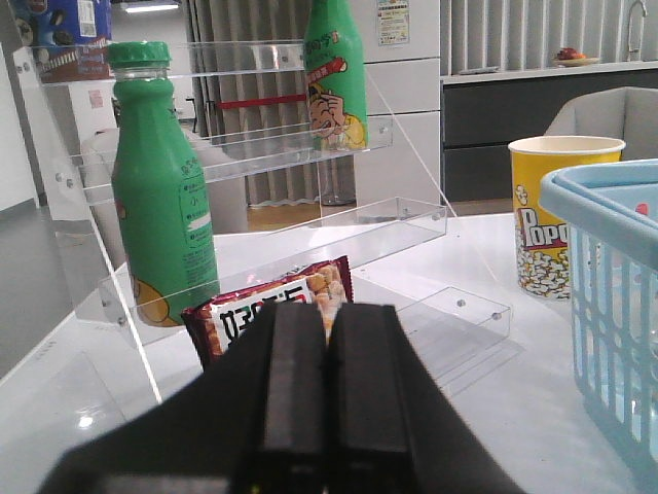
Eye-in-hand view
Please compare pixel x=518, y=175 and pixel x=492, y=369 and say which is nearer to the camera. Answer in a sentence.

It's pixel x=492, y=369.

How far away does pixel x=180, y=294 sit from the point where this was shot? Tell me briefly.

About 37.3 centimeters.

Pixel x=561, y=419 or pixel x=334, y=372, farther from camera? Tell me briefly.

pixel x=561, y=419

